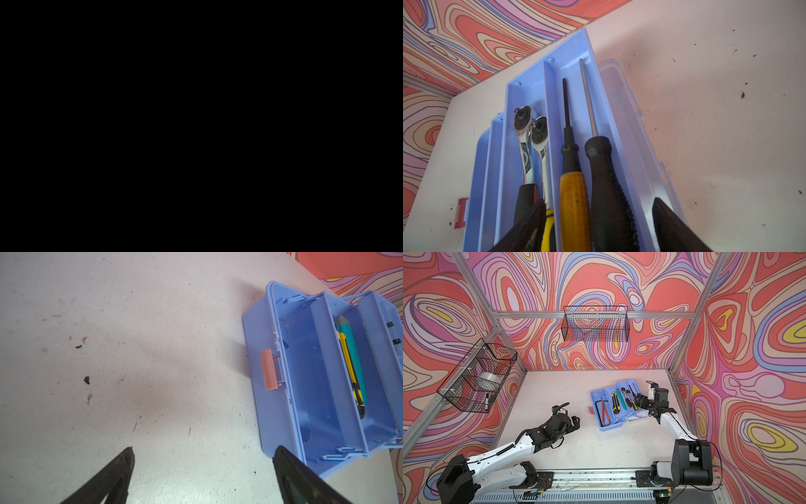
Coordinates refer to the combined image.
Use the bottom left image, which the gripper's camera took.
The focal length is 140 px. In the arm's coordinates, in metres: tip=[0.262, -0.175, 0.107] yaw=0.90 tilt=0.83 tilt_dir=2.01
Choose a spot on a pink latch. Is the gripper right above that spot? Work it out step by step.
Pink latch: pixel (269, 369)
Where the gripper would land: (167, 437)
Error right in the picture ≈ 0.105 m
Error up in the picture ≈ 0.077 m
Picture right, in the arm's axes = (cos(yaw), sin(yaw)) = (cos(0.90), sin(0.90)) = (0.622, 0.783)
Picture up, in the arm's axes = (-sin(yaw), cos(yaw)) = (-0.783, 0.622)
Move = error right · picture right + error up · picture up = 0.105 · (0.622, 0.783) + 0.077 · (-0.783, 0.622) = (0.005, 0.130) m
New position = tip + move = (0.262, -0.175) + (0.005, 0.130) = (0.267, -0.045) m
Length of the move = √(0.005² + 0.130²) = 0.130 m
Lined up (within 0.02 m)? 0.130 ≥ 0.02, so no
